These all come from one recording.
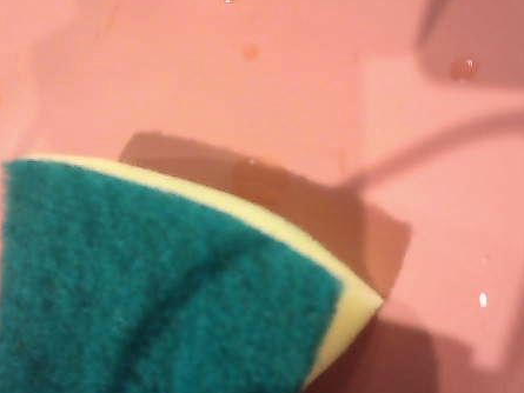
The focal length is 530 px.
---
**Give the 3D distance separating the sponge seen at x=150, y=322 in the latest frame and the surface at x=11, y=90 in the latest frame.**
9.1 centimeters

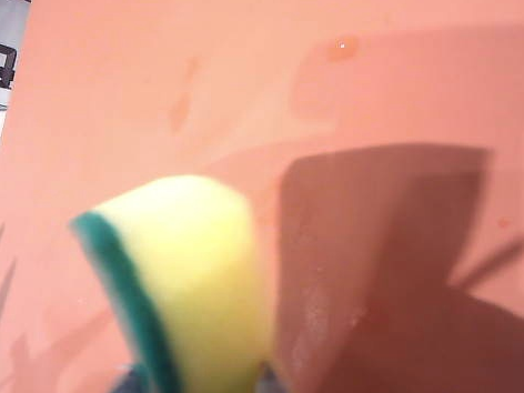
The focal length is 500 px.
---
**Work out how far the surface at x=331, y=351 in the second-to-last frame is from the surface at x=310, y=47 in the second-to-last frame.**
5.9 centimeters

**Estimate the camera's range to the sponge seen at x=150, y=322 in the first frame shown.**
9.3 centimeters

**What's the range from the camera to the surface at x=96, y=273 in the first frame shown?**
9.9 centimeters

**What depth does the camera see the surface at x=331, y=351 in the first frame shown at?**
9.2 centimeters

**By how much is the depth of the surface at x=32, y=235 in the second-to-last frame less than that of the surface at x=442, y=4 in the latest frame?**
4.8 centimeters

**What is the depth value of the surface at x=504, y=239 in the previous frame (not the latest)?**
9.0 centimeters

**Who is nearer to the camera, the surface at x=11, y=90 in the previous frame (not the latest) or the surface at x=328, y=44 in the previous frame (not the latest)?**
the surface at x=328, y=44 in the previous frame (not the latest)

